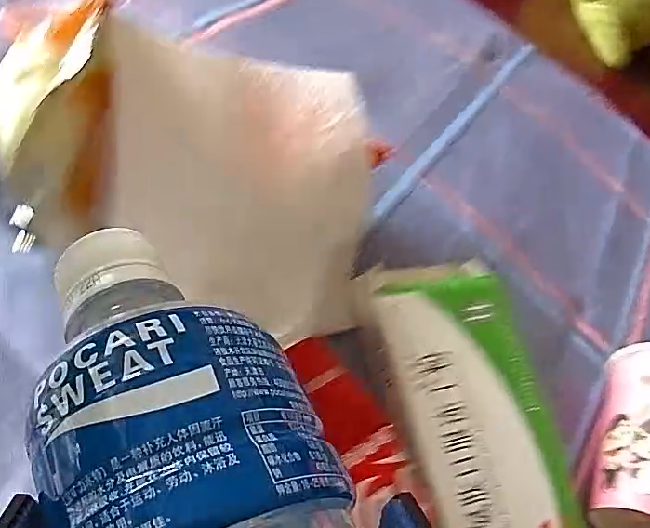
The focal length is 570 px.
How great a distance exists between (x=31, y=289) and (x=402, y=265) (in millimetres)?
186

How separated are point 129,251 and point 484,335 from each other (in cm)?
17.4

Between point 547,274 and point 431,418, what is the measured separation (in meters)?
0.15

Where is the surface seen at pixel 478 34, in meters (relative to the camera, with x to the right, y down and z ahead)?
(0.139, -0.200, 0.459)

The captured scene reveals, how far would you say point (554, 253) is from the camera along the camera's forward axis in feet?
1.14

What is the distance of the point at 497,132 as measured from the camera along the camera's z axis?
0.39 metres

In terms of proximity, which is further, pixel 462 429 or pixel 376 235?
pixel 376 235

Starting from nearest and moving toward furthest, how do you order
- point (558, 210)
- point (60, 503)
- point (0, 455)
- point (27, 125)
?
1. point (60, 503)
2. point (27, 125)
3. point (0, 455)
4. point (558, 210)

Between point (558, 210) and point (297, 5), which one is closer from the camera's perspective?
point (558, 210)

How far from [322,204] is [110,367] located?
0.17 meters

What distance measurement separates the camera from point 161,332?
0.10 meters

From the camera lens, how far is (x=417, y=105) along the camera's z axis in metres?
0.38

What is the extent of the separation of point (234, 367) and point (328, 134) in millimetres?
175

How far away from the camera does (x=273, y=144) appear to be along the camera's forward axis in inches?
9.50

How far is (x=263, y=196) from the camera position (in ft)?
0.79

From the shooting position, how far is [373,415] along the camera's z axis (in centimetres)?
20.3

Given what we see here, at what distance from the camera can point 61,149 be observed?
18.0 cm

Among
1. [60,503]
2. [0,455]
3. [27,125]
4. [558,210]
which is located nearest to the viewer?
[60,503]

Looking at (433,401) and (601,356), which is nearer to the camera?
(433,401)

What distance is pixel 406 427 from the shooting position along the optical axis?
224mm

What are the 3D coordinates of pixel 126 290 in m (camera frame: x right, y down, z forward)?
(-0.045, 0.005, 0.125)

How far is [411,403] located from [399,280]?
5.6 centimetres

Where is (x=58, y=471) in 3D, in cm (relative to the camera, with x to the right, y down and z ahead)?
(-4.8, 3.7, 9.0)
